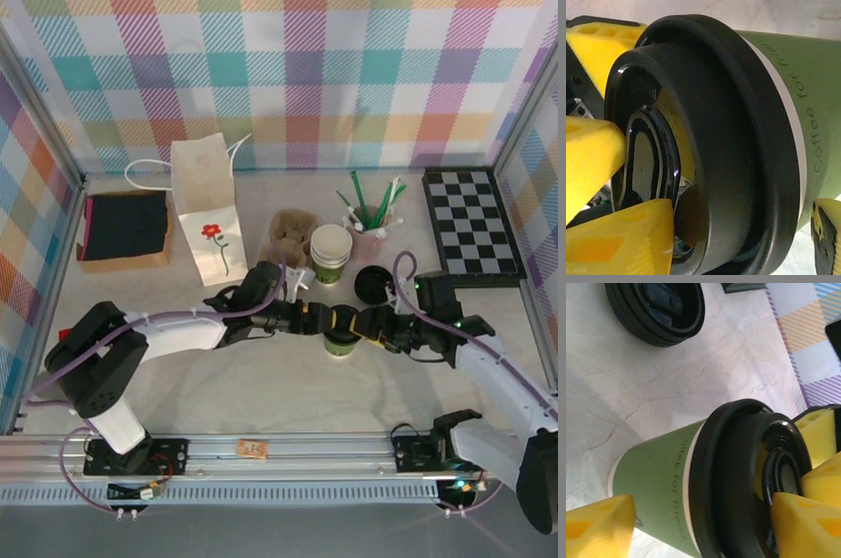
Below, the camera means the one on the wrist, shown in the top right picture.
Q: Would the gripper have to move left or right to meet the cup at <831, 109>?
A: Right.
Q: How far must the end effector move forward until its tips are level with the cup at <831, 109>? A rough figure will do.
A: 0.02 meters.
